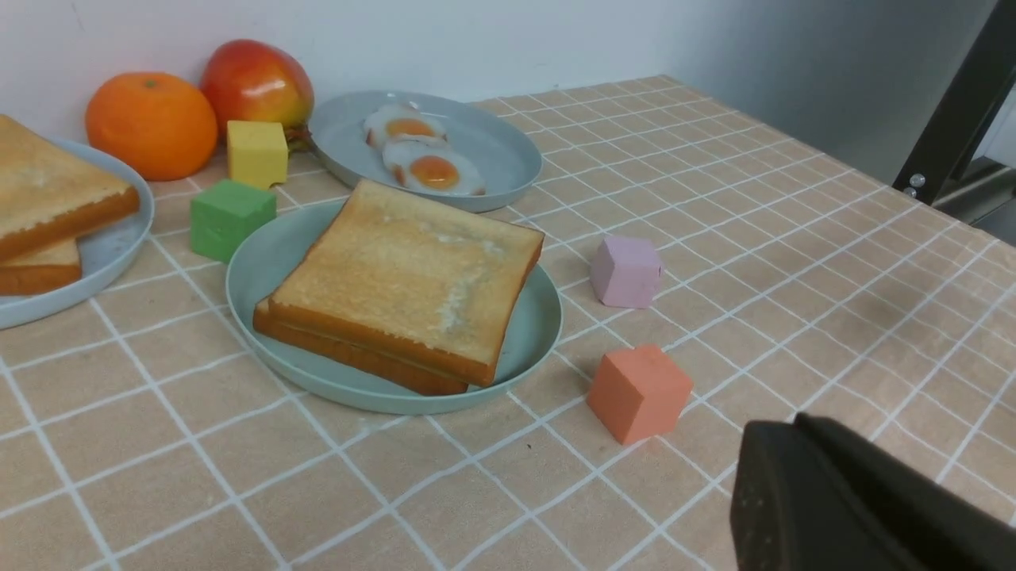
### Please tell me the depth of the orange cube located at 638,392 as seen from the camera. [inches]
13.6 inches

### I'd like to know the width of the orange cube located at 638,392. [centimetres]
5.4 centimetres

